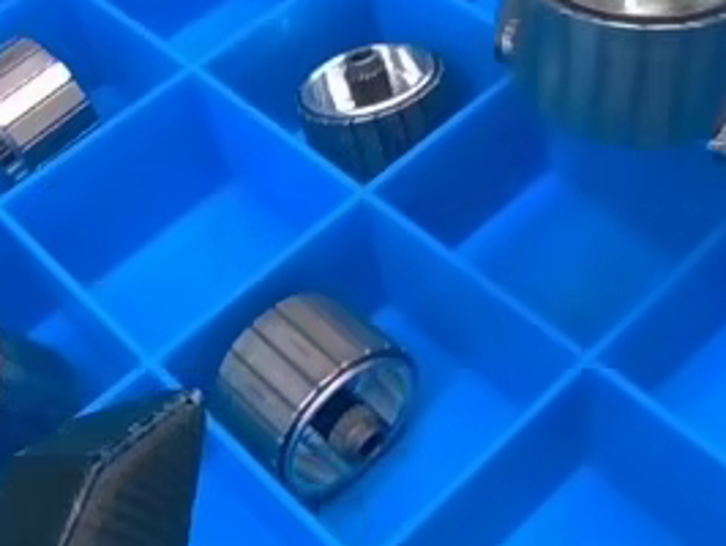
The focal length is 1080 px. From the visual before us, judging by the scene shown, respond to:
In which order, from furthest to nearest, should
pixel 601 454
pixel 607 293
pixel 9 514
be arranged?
pixel 607 293
pixel 601 454
pixel 9 514

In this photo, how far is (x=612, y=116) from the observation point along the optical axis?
0.161 meters

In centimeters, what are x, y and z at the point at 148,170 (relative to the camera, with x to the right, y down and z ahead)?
(-4.8, -2.2, 24.2)

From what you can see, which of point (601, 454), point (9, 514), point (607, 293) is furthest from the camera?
point (607, 293)

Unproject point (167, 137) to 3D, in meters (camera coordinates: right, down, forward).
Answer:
(-0.043, -0.030, 0.242)

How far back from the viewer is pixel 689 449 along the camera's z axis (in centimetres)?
17.0

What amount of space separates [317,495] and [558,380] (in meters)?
0.052

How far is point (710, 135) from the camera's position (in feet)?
0.540

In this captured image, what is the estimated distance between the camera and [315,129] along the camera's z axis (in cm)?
24.0

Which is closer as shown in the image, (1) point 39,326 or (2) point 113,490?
(2) point 113,490

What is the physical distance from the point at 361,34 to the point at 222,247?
6.3cm

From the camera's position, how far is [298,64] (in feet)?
0.840

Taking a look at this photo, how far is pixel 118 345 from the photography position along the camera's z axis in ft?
0.673

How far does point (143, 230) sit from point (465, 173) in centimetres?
7.6

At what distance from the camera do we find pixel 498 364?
206mm

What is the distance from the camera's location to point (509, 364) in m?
0.203

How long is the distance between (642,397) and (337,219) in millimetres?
69

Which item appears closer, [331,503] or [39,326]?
[331,503]

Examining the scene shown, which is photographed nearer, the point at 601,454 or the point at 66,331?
the point at 601,454

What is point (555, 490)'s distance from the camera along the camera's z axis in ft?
0.640

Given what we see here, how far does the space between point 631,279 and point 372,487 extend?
0.232 ft

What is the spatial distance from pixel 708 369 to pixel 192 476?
0.437 ft

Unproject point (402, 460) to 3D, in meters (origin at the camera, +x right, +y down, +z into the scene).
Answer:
(0.008, 0.037, 0.207)
